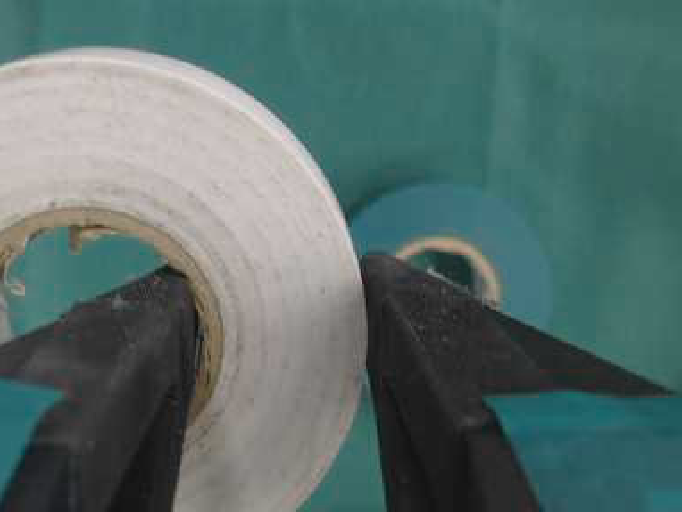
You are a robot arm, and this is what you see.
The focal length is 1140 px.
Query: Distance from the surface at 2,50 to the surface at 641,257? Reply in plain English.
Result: A string stretched from the surface at 641,257 to the surface at 2,50 would measure 21.7 cm.
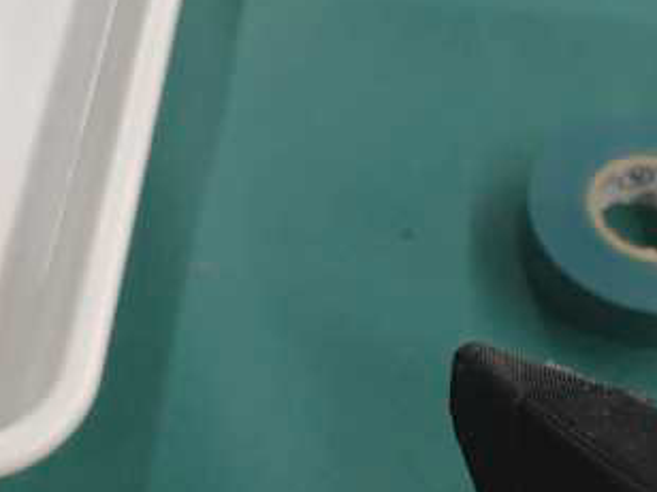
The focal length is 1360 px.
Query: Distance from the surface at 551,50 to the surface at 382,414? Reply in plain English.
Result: A string stretched from the surface at 382,414 to the surface at 551,50 would measure 14.9 cm.
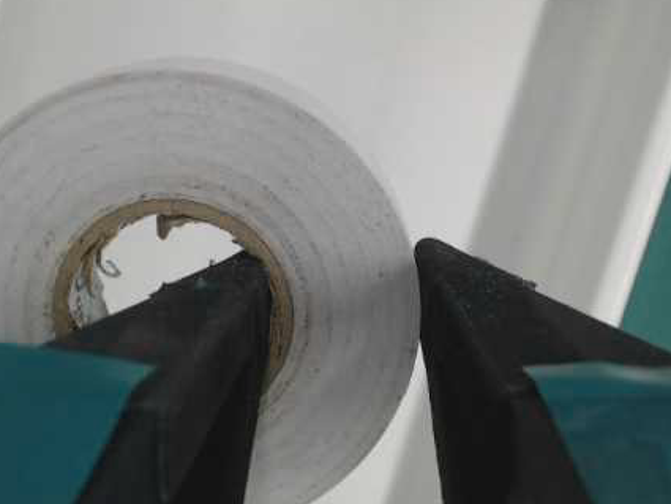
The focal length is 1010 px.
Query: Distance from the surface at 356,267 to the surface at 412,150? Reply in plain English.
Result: A string stretched from the surface at 412,150 to the surface at 356,267 would measure 18.2 cm.
